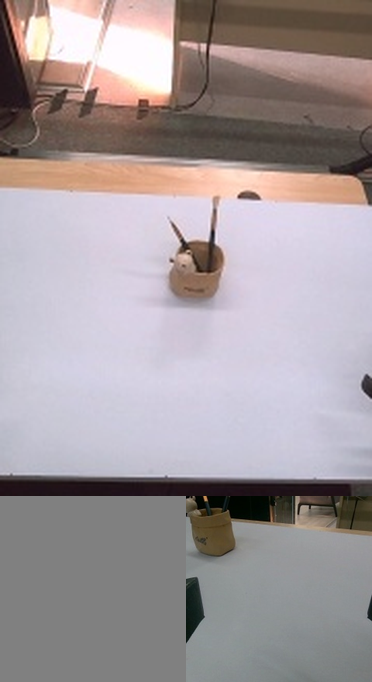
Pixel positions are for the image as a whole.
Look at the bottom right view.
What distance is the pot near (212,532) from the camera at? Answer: 0.308m.
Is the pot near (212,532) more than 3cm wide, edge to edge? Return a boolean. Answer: True
